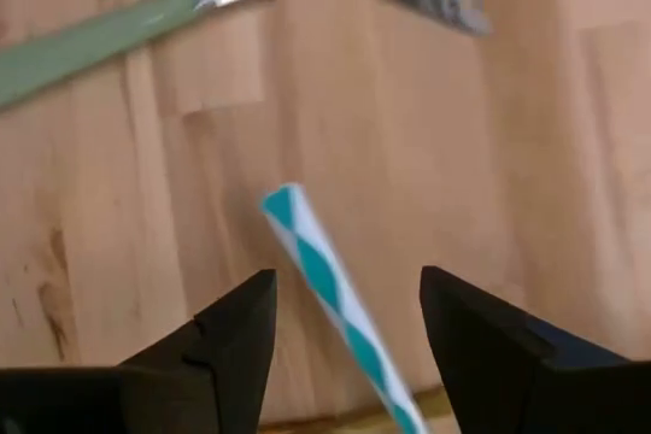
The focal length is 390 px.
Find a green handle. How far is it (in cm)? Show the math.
Position in the image: (64, 51)
Edge pixels: (73, 24), (89, 68)
Size in pixels = sqrt((89 - 73)**2 + (68 - 24)**2) = 47 px
Physical size ~ 1.9 cm
Distance from the camera = focal length * physical size / size in pixels = 390 * 1.9 / 47 = 15.8 cm
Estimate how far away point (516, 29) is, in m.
0.158
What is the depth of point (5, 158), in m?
0.153
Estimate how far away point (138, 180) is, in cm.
15.4
